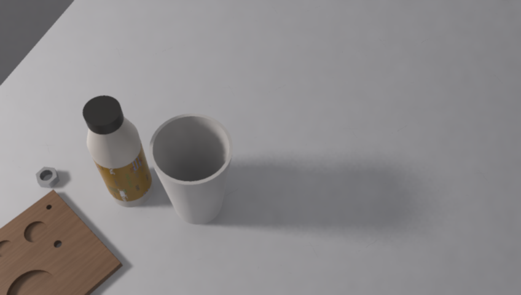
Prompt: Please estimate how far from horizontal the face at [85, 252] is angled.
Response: 0 deg.

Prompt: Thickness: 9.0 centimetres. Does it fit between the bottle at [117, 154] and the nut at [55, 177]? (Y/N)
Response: N.

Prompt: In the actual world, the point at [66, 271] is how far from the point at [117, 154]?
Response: 13.2 centimetres.

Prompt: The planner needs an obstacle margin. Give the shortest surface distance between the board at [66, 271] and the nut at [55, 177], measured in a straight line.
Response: 0.7 centimetres.

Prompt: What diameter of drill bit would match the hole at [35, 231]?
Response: 2.2 centimetres.

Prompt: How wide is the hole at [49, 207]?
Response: 0.5 centimetres.

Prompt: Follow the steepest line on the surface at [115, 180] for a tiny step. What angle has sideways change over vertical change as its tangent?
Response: 0 deg.

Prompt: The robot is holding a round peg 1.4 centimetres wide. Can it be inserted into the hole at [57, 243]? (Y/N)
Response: N.

